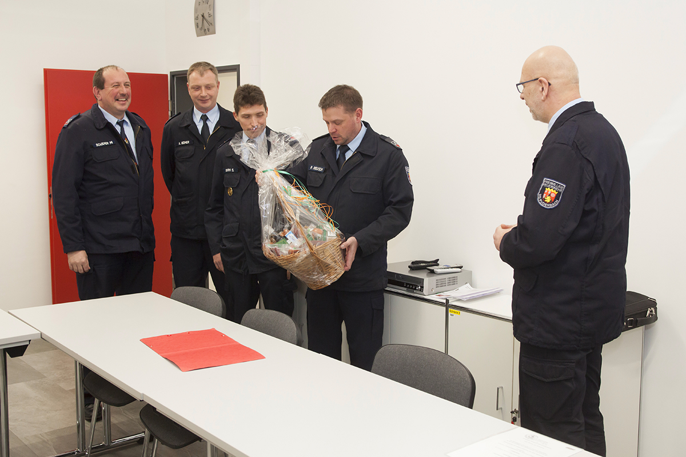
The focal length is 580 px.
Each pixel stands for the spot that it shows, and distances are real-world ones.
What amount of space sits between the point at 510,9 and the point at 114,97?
7.69ft

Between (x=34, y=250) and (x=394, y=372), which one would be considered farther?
(x=34, y=250)

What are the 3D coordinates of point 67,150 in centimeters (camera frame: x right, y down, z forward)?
(-161, -45, 339)

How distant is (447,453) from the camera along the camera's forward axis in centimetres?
140

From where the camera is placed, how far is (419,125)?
12.2 feet

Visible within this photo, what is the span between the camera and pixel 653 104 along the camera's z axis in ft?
8.71

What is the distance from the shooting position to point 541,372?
1990mm

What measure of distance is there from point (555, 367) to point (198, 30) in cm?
481

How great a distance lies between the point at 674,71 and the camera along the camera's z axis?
8.46ft

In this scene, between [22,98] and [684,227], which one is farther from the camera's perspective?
[22,98]

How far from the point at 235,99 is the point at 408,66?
117cm

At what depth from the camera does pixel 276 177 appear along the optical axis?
2676mm

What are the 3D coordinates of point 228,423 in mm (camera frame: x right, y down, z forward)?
(-310, 529, 1584)

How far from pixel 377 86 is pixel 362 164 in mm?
1161

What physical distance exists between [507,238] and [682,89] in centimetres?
123

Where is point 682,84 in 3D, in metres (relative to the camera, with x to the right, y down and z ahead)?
(1.49, -0.63, 2.55)

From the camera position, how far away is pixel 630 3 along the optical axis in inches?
106

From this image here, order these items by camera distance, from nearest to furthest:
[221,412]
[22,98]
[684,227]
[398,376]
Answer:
[221,412] < [398,376] < [684,227] < [22,98]

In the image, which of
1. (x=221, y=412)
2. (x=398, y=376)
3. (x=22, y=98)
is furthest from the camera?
(x=22, y=98)

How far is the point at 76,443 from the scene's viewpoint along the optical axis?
10.5 ft

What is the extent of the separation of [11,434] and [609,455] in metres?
3.16

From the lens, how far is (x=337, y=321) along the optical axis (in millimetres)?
3150
